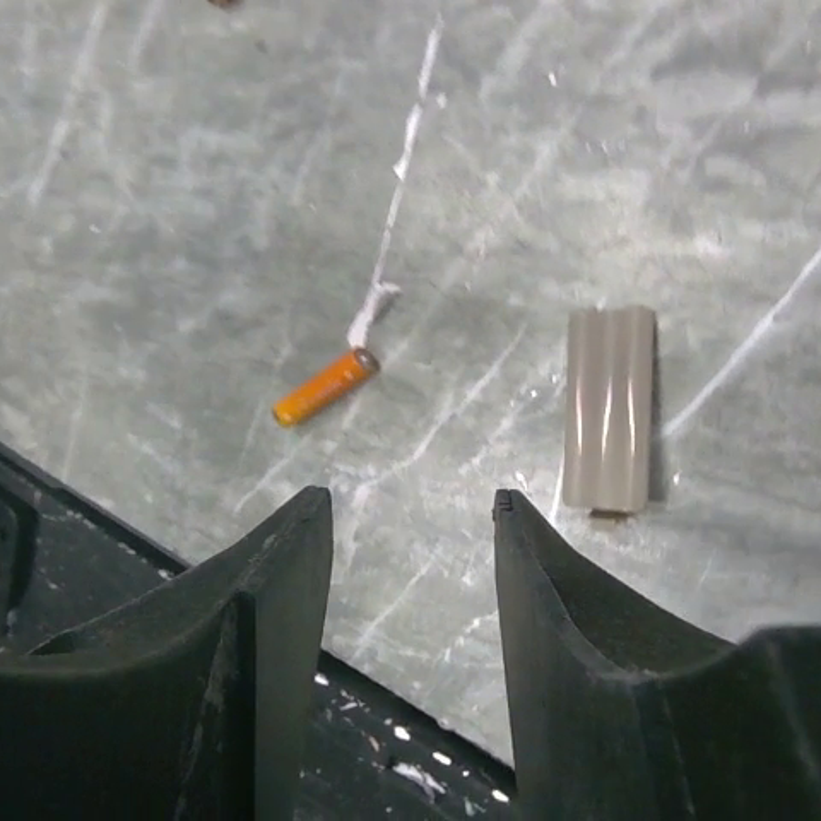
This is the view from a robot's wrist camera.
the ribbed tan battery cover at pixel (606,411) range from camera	20.7 cm
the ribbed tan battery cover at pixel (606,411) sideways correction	right by 5.3 cm
